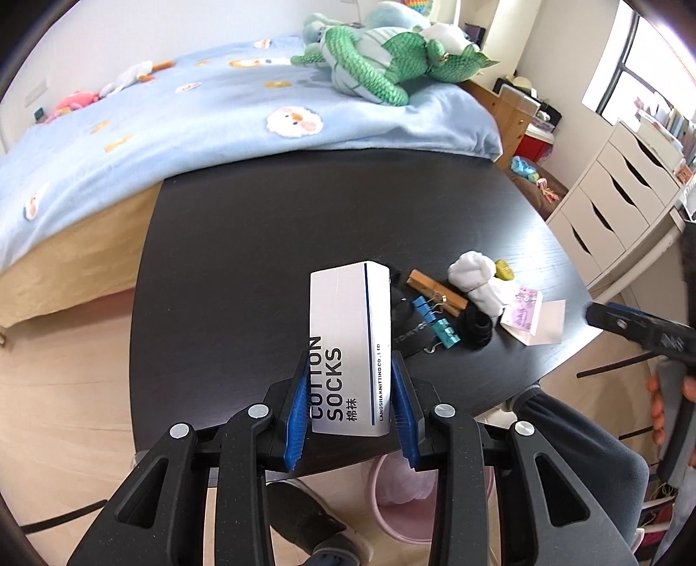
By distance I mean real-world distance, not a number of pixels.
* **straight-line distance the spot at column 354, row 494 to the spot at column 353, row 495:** 4 millimeters
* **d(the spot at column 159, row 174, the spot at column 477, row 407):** 481 millimeters
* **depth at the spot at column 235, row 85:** 475 millimeters
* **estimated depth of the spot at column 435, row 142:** 400 millimeters
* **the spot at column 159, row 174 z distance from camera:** 284 millimeters
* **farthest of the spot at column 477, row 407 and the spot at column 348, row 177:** the spot at column 348, row 177
